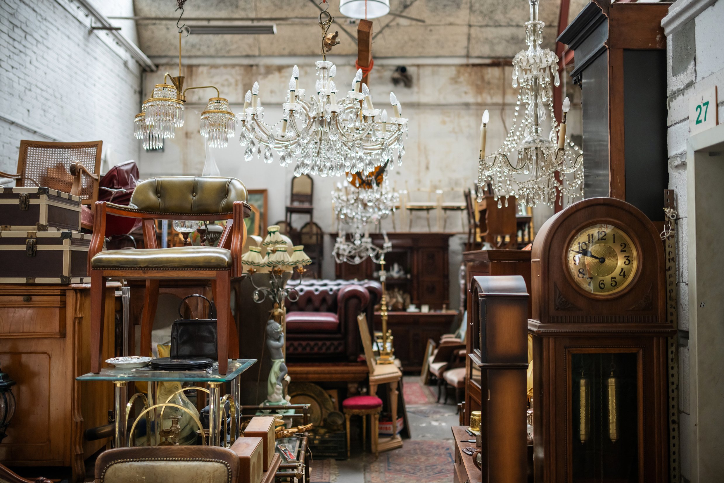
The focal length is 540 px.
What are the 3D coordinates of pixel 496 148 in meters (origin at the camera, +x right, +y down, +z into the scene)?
(2.48, -1.71, 10.00)

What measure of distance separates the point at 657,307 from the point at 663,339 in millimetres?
140

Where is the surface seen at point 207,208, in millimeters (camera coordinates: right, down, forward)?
(-842, -183, 2969)

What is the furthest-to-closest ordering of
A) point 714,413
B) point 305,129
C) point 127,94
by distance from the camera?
point 127,94
point 305,129
point 714,413

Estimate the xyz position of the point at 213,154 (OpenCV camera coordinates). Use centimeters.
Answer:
(-264, -154, 966)

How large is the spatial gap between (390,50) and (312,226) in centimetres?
350

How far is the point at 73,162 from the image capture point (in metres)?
4.90

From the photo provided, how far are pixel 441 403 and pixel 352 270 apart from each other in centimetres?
292

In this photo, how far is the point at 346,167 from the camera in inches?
167

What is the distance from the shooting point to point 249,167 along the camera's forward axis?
984cm

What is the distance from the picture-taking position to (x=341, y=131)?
12.5ft

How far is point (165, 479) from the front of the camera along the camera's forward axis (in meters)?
2.09

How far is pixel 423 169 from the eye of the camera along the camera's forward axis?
9820mm

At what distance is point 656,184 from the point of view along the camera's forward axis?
2.66 m

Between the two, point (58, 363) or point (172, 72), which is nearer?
point (58, 363)

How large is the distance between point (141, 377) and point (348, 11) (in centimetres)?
360

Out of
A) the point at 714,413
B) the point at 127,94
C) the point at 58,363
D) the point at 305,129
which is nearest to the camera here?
the point at 714,413

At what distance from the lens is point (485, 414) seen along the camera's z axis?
7.76 feet

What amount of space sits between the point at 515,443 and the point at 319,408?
3.18 m

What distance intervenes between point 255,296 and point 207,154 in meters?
1.88

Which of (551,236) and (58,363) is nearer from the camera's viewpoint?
(551,236)

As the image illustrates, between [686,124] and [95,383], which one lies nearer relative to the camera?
[686,124]

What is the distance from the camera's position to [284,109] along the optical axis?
3709mm
